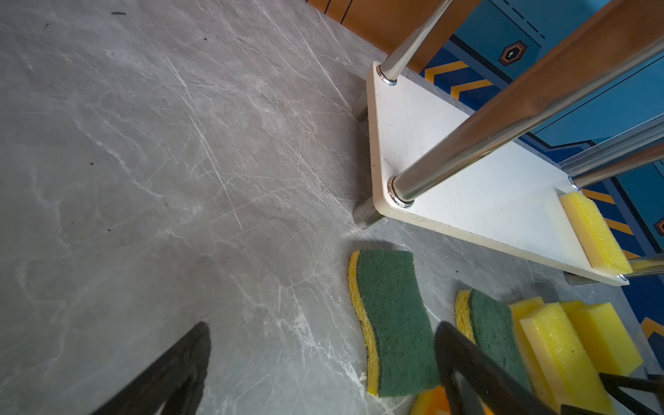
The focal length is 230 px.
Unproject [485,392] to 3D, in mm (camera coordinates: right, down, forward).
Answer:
(47, 52, 68)

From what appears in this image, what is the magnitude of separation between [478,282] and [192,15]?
482 millimetres

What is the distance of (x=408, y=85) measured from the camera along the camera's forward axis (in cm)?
30.9

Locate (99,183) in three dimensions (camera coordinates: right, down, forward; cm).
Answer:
(-16.6, -1.4, 17.2)

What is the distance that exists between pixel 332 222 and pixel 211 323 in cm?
13.6

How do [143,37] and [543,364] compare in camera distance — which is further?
[543,364]

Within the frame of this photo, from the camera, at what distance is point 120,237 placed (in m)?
0.17

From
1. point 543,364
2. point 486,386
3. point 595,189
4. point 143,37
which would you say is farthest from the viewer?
point 595,189

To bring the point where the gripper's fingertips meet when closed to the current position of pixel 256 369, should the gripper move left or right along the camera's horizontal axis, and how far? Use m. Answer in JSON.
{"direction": "left", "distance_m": 0.048}

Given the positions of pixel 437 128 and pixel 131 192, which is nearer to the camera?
pixel 131 192

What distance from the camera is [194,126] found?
0.22 meters

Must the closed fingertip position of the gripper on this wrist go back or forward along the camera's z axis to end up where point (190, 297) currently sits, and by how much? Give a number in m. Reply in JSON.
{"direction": "forward", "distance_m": 0.075}

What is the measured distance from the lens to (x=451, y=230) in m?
0.23

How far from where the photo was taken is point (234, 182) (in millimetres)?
218

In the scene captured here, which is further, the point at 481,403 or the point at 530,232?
the point at 530,232

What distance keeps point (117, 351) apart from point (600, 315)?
20.67 inches

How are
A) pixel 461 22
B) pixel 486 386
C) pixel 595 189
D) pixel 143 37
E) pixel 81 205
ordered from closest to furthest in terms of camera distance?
pixel 486 386
pixel 81 205
pixel 143 37
pixel 461 22
pixel 595 189

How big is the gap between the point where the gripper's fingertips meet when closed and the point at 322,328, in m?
0.12

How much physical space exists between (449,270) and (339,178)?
181mm

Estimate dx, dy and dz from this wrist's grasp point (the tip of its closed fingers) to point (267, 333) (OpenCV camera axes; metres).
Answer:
(-0.043, 0.044, 0.087)

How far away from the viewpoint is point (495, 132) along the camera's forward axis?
5.61 inches

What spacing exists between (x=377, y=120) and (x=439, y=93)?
0.36 metres

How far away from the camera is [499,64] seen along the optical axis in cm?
50.0

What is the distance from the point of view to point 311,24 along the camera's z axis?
38.7 cm

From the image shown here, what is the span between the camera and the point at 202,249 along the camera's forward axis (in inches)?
7.26

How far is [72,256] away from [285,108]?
22.5cm

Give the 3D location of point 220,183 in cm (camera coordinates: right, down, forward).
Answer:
(-9.4, -1.7, 21.2)
